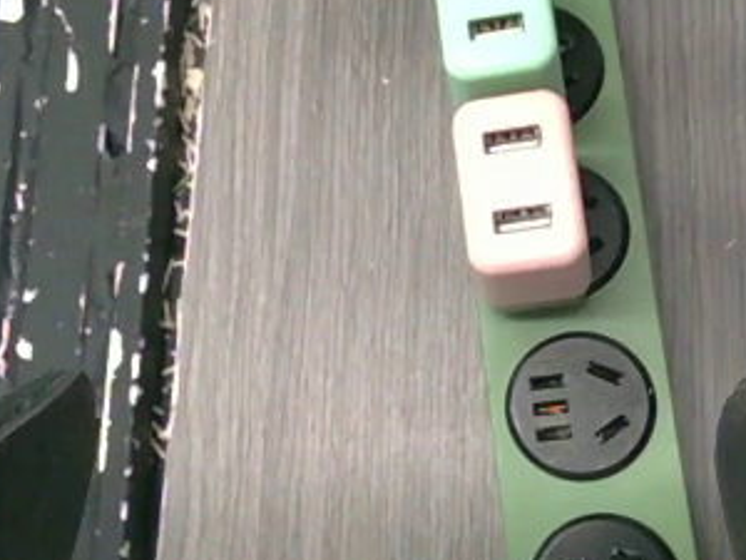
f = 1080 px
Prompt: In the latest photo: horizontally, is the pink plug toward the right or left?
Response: right

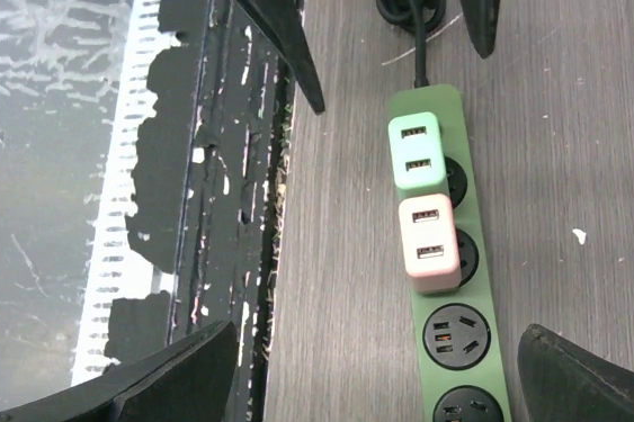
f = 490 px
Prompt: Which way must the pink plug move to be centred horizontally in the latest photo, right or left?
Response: left

